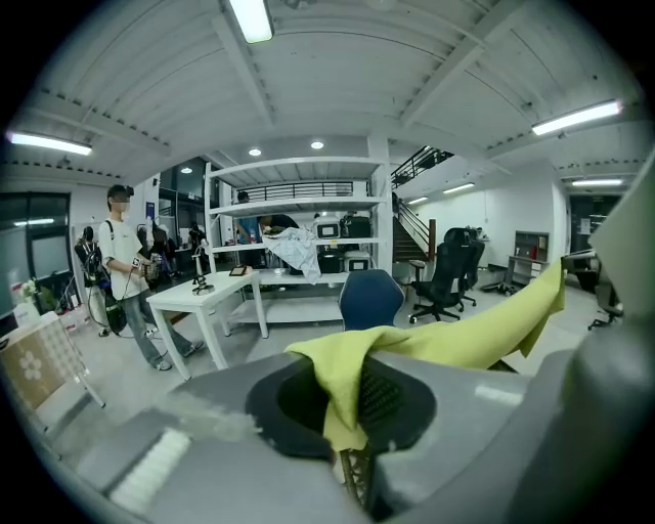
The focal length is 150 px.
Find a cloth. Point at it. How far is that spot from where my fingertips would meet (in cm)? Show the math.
Where the fingertips would meet: at (343, 338), depth: about 11.0 cm
Cloth: at (294, 245), depth: about 144.2 cm
Forward = object depth - fingertip depth = 144.2 - 11.0 = 133.2 cm
Right of the fingertips: about -37.6 cm
Down from the fingertips: about -26.7 cm
Distance = sqrt(forward^2 + right^2 + down^2) = sqrt(133.2^2 + (-37.6)^2 + (-26.7)^2) = 141.0 cm
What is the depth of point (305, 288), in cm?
234.2
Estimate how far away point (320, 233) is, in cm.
162.5
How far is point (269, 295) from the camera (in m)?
2.180
